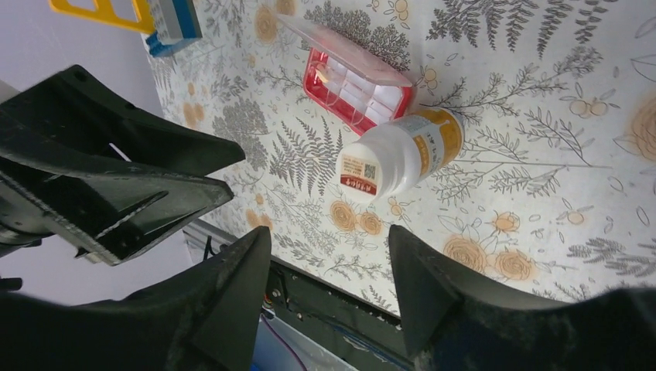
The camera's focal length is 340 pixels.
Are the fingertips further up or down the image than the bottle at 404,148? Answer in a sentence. In the image, the fingertips appear further down.
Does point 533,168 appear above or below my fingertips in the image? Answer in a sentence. In the image, point 533,168 is above the fingertips.
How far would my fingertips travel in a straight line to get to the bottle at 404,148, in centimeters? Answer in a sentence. From the end effector fingertips to the bottle at 404,148 it is 9.0 centimeters.
